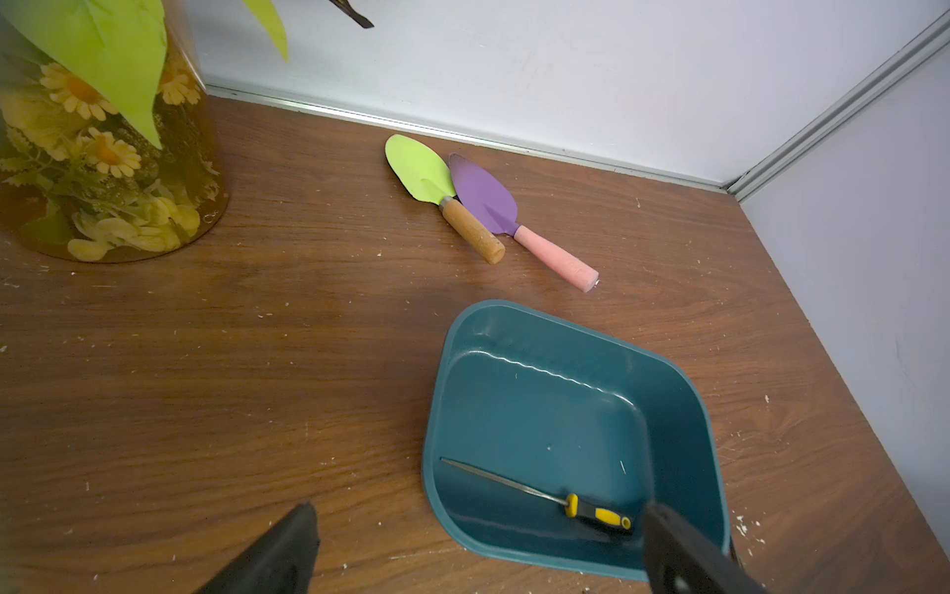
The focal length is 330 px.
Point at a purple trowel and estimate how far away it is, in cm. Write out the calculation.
Location: (486, 196)
Opposite edges: (448, 164), (587, 291)
Size in the image = √((587 − 448)² + (291 − 164)²) = 188 px
Actual size ≈ 21.0 cm
Depth = focal length × actual size ÷ size in the image = 330 × 21.0 ÷ 188 = 36.9 cm
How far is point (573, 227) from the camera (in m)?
0.448
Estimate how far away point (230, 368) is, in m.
0.242
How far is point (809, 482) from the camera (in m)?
0.414
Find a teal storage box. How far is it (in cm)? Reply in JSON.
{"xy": [562, 409], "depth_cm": 31.7}
